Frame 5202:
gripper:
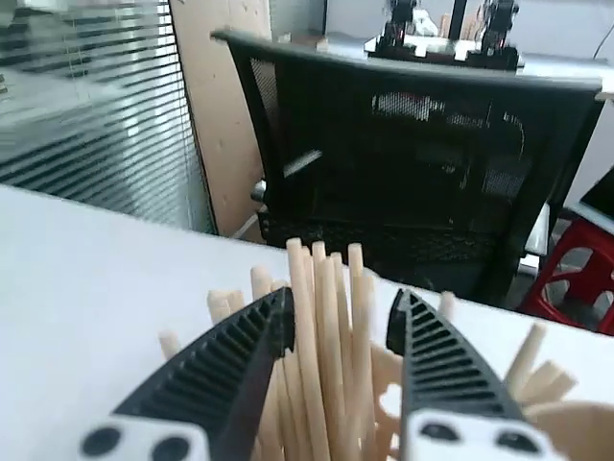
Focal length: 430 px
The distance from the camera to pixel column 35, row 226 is 47 centimetres.
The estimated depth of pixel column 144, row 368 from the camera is 32 centimetres.
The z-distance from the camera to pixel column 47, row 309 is 37 centimetres.
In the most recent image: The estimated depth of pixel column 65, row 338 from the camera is 34 centimetres.
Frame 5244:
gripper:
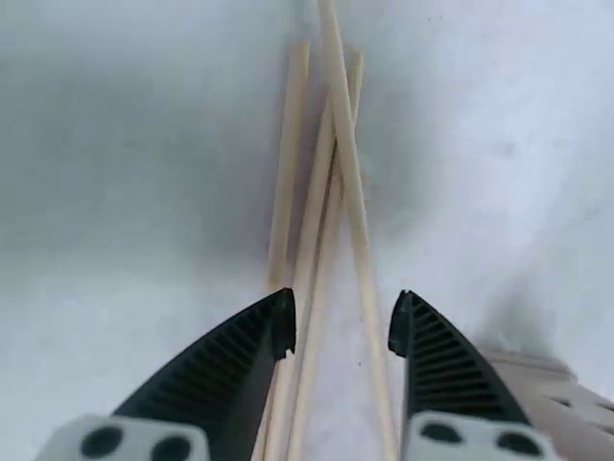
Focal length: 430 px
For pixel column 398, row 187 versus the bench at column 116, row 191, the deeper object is pixel column 398, row 187.
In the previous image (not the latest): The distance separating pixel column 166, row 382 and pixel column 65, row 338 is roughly 30 centimetres.
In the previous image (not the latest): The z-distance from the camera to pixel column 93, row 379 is 31 centimetres.
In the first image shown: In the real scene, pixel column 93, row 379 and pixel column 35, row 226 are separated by 24 centimetres, point to point.
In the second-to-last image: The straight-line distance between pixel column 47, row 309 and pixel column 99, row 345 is 7 centimetres.
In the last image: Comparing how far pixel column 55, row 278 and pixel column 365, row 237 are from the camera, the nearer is pixel column 55, row 278.
